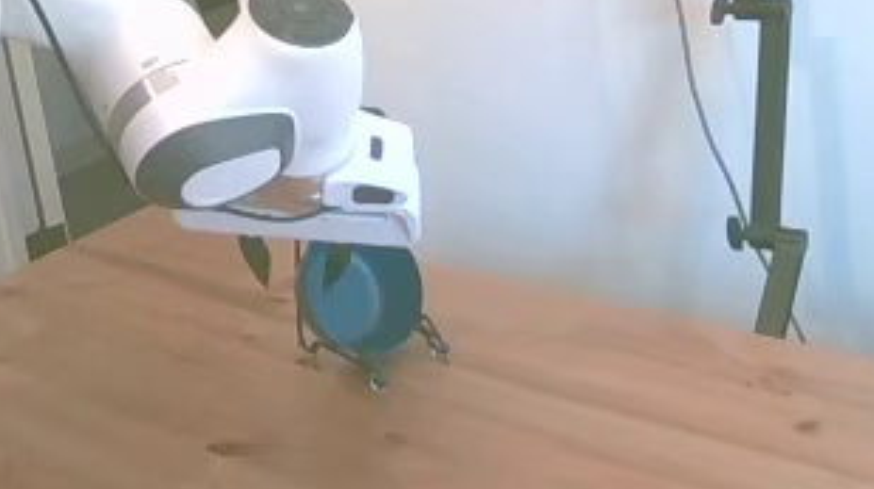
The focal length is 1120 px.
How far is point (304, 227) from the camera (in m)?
0.881
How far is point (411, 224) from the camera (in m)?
0.856
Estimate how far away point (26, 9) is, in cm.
70.2
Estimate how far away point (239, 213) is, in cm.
87.4
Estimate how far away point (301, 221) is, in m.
0.875
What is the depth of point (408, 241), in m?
0.881
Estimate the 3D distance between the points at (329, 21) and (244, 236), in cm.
26.7
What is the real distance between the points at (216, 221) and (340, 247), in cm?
10.5
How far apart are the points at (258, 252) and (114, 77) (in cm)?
25.8
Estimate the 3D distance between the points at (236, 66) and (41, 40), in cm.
13.6
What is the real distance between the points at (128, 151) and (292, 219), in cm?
20.1
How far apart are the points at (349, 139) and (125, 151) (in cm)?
16.4
